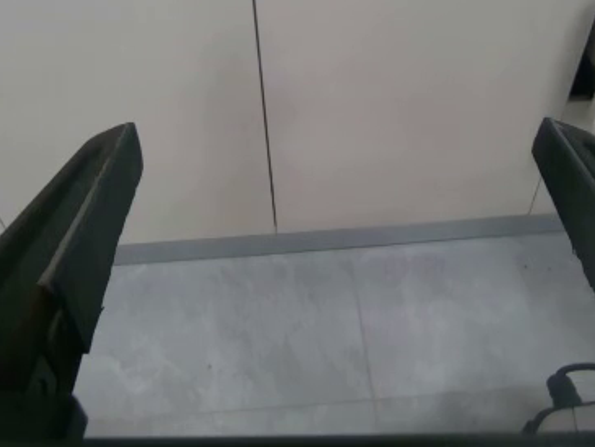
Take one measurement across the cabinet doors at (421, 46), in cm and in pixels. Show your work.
Real size ≈ 40.9 cm
Edge pixels: (261, 46), (582, 46)
Size in the image = 582 − 261 = 321 px
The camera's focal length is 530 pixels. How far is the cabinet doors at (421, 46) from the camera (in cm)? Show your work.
Distance from the camera = focal length × real size / size in the image = 530 × 40.9 / 321 = 67.5 cm
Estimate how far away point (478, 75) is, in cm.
68.7
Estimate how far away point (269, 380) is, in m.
0.792
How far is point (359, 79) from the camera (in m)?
0.675
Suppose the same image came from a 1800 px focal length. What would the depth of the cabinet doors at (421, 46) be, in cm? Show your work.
Distance from the camera = focal length × real size / size in the image = 1800 × 40.9 / 321 = 229.3 cm
